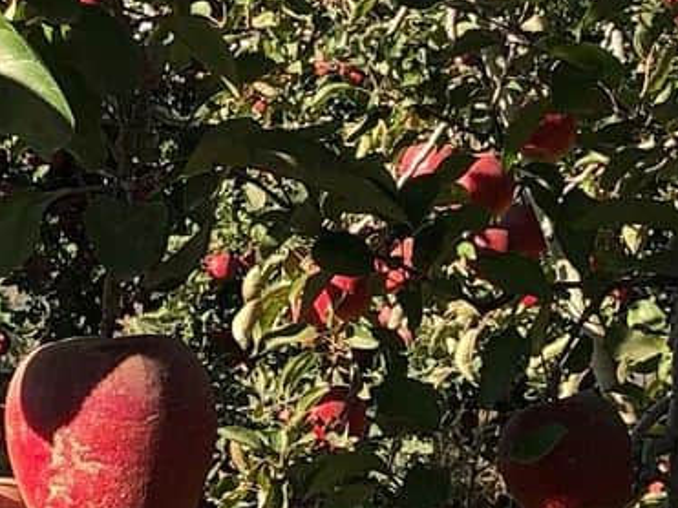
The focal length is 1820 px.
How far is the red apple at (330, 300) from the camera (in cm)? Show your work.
Edges: (303, 300), (370, 300)
Physical span ≈ 7.6 cm
Apparent span = 370 − 303 = 67 px
Distance from the camera = focal length × physical span ÷ apparent span = 1820 × 7.6 ÷ 67 = 206.4 cm
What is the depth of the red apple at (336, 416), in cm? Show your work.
Edges: (303, 417), (370, 417)
Physical span ≈ 10.6 cm
Apparent span = 370 − 303 = 67 px
Distance from the camera = focal length × physical span ÷ apparent span = 1820 × 10.6 ÷ 67 = 287.9 cm
